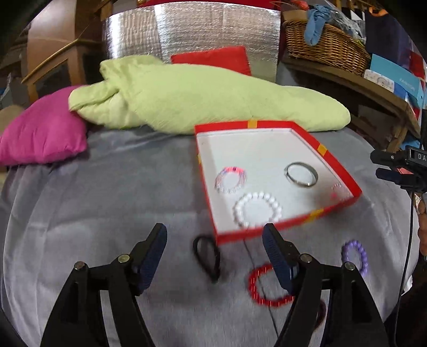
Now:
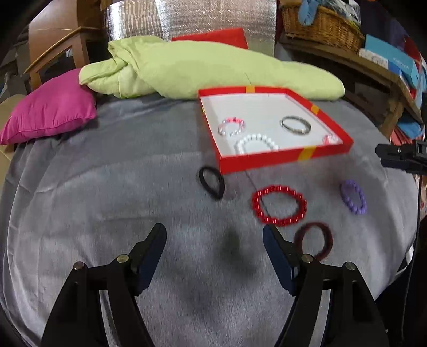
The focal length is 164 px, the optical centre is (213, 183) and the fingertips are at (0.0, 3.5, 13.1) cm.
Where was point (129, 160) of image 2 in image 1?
[119, 214]
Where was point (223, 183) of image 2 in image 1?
[218, 256]
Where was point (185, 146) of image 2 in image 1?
[178, 202]
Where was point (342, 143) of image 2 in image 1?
[351, 197]
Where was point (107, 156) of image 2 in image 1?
[97, 204]
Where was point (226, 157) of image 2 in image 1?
[223, 233]
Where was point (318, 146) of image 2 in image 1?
[325, 208]
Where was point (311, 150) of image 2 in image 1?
[318, 214]
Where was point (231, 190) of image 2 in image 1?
[227, 265]
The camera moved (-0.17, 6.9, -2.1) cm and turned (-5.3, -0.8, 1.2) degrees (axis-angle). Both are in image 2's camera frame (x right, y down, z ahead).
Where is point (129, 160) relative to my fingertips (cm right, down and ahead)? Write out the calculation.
Same point in image 1: (119, 214)
Lens distortion: too large to triangulate
Estimated depth ≈ 24.3 cm
Right of the camera ≈ -13.8 cm
Down from the camera ≈ -3.8 cm
From the fingertips = (right, down, depth) - fingertips = (-13.8, -3.8, 24.3) - (0.0, 3.5, 13.1) = (-13.8, -7.3, 11.2) cm
Between the fingers? no
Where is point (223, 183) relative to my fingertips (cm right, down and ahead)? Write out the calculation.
Same point in image 1: (218, 256)
Lens distortion: too large to triangulate
Estimated depth ≈ 20.5 cm
Right of the camera = (x - centre x) * depth / focal length = (223 - 213) * 20.5 / 164 = 1.2 cm
Down from the camera = (y - centre y) * depth / focal length = (183 - 183) * 20.5 / 164 = 0.0 cm
From the fingertips = (right, down, depth) - fingertips = (1.2, 0.0, 20.5) - (0.0, 3.5, 13.1) = (1.2, -3.5, 7.4) cm
Between the fingers? no
